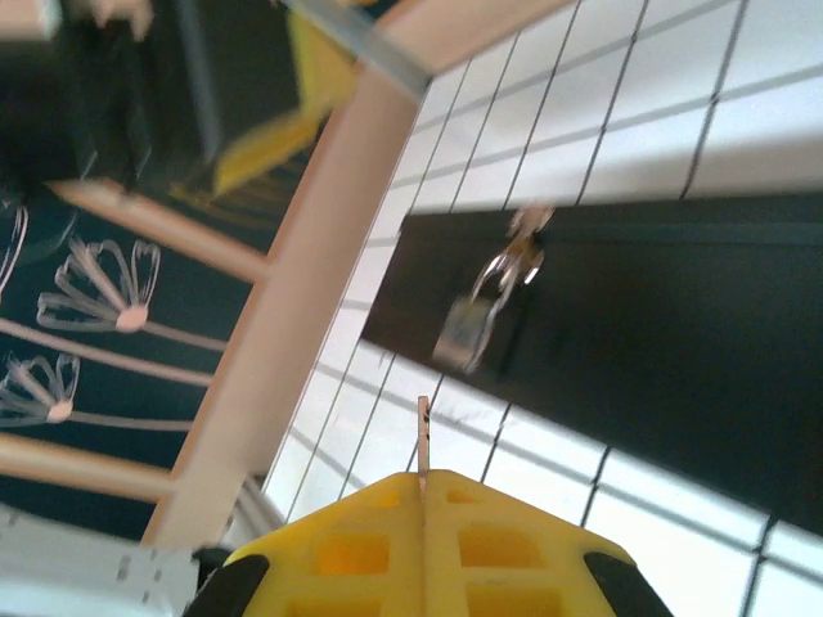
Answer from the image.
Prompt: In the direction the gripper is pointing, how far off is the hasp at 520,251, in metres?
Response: approx. 0.132 m

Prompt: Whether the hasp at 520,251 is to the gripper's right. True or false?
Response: true

